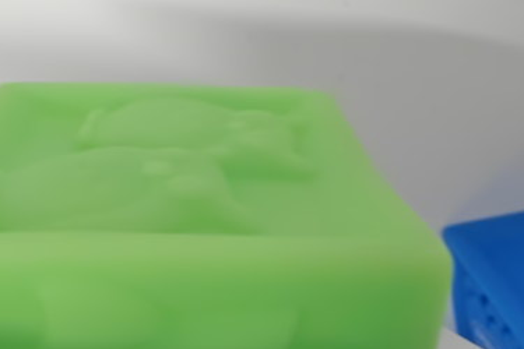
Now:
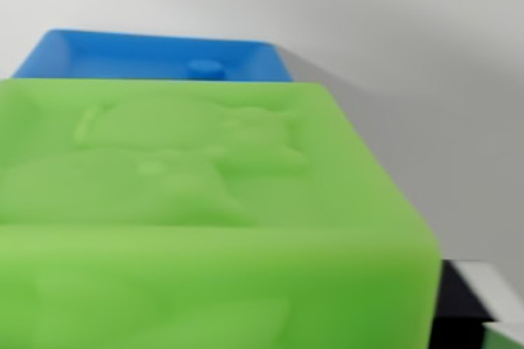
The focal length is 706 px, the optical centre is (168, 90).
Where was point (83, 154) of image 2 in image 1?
moved
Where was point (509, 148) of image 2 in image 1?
out of view
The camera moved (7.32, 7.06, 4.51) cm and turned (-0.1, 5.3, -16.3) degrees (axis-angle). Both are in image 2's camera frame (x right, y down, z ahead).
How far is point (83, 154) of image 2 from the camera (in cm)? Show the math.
In image 1: it moved, so can't triangulate
Depth by eye ≈ 8.9 cm
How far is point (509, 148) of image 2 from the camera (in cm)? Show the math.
In image 1: out of view, so can't triangulate
Depth by eye ≈ 17.0 cm
